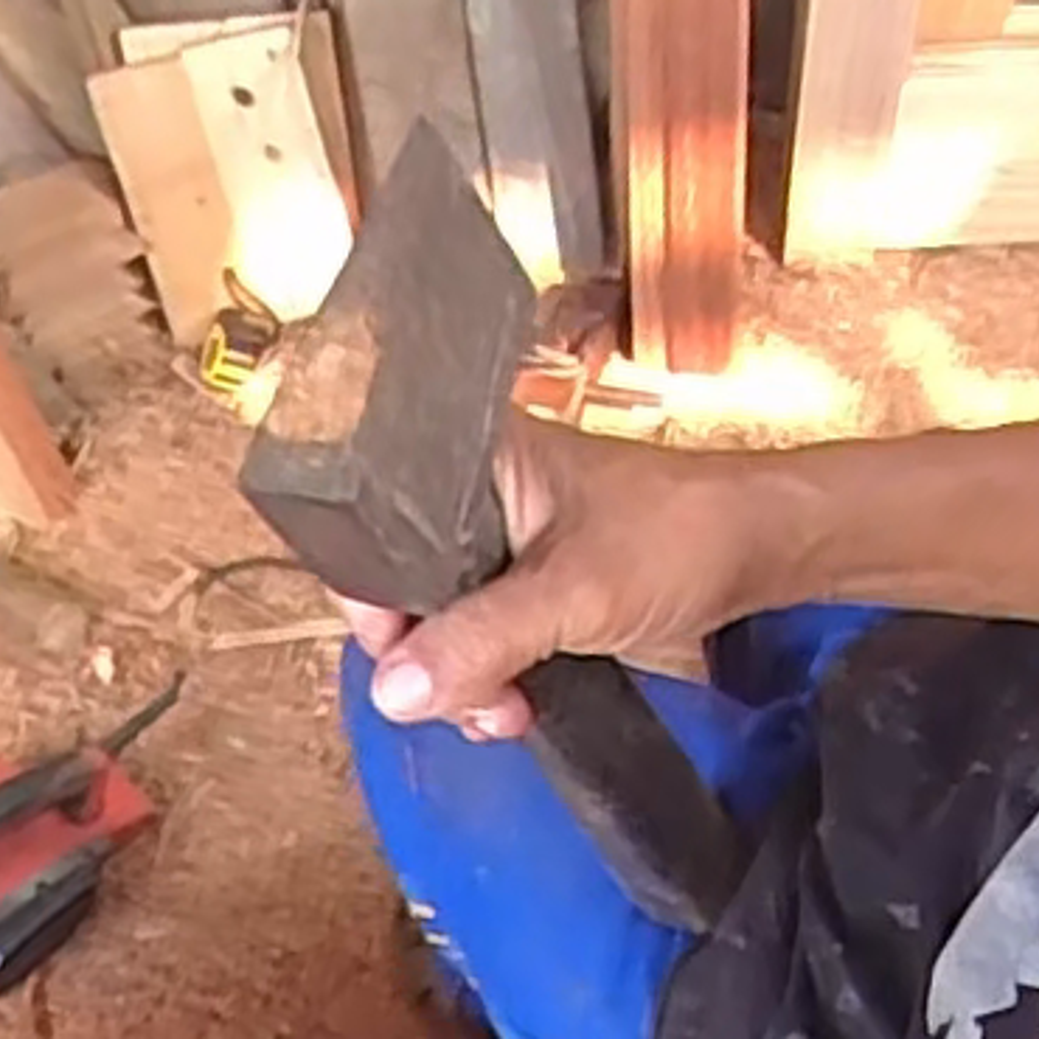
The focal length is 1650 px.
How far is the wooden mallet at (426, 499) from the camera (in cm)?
50.4
